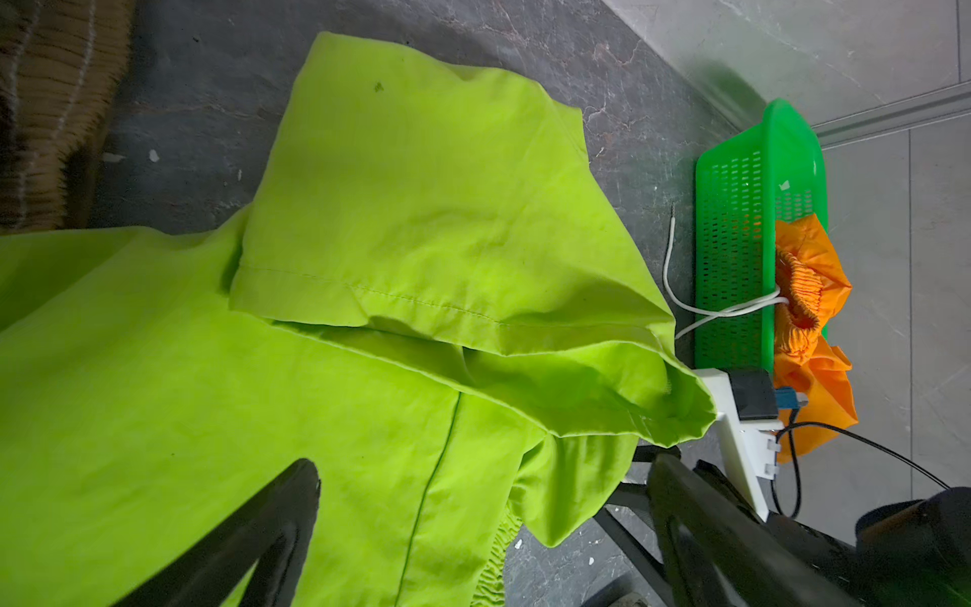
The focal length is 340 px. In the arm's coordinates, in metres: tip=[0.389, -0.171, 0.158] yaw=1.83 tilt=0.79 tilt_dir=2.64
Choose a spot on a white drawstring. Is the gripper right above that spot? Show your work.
White drawstring: pixel (743, 308)
Where the gripper would land: (359, 400)
Gap right in the image: about 0.408 m
Gap up in the image: about 0.050 m
Image right, in the arm's axes = (cos(yaw), sin(yaw)) = (cos(1.83), sin(1.83)) = (-0.256, 0.967)
Image up, in the arm's axes = (-sin(yaw), cos(yaw)) = (-0.967, -0.256)
Move = gap right * image right + gap up * image up = 0.408 * (-0.256, 0.967) + 0.050 * (-0.967, -0.256) = (-0.153, 0.382) m
New position = tip + move = (0.389, -0.171) + (-0.153, 0.382) = (0.236, 0.211) m
Length of the move = sqrt((-0.153)^2 + 0.382^2) = 0.412 m
Lined up (within 0.02 m)? 0.412 >= 0.02, so no
